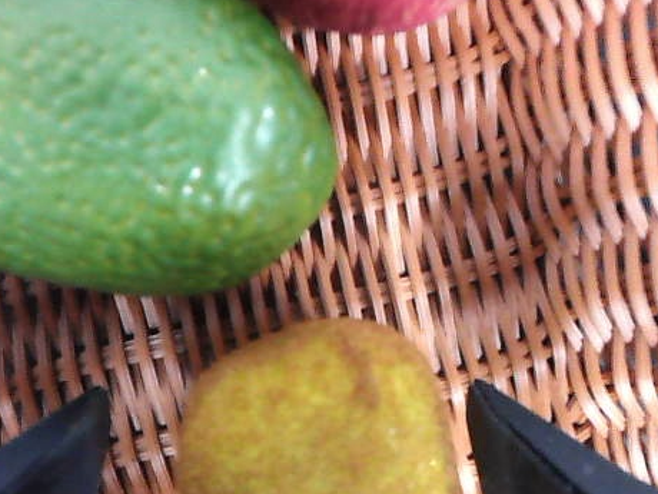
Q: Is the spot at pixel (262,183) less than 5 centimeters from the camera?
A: No
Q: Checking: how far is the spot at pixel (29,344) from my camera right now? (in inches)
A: The camera is 5.5 inches from the spot at pixel (29,344).
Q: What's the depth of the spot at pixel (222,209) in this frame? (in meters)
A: I'd say 0.100 meters.
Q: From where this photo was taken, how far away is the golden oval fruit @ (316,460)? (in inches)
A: About 4.1 inches.
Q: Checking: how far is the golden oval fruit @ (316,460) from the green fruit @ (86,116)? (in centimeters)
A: approx 6.3 centimeters
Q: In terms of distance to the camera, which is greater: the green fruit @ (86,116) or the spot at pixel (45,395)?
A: I think the spot at pixel (45,395).
